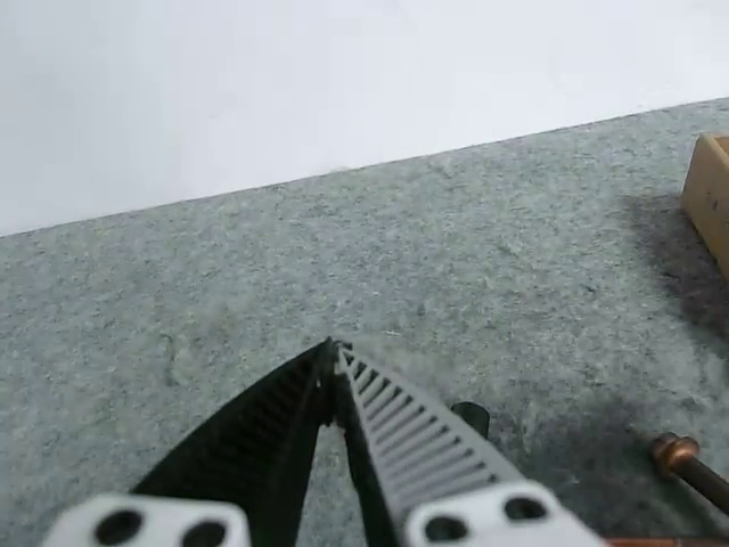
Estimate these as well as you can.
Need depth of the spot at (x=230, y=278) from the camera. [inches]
The spot at (x=230, y=278) sits about 13.8 in away.

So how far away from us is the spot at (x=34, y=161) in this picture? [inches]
16.4 in.

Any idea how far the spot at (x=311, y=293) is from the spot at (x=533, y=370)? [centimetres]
Roughly 14.2 cm in a straight line.

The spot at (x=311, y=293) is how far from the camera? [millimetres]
Approximately 326 mm.

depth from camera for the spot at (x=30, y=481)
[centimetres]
Depth: 24.1 cm.

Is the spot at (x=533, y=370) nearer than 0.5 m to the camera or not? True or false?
true

